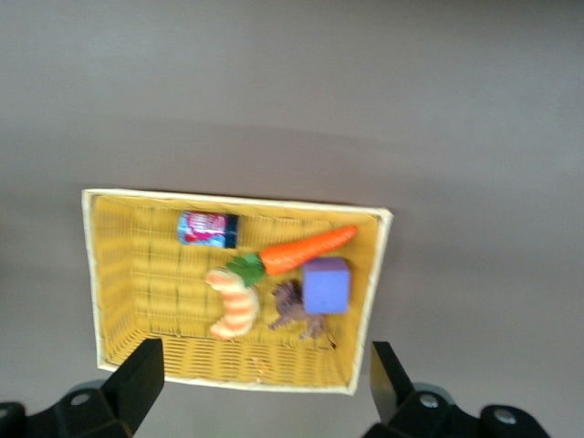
[request] If the wrist turned the camera away from the yellow basket at pixel column 151, row 292, would it be turning left or right?
[reply] right
[request] Which half of the frame is the worse place to drop a tool that must not touch the part of the yellow basket at pixel column 151, row 292, right or left?
[reply] left
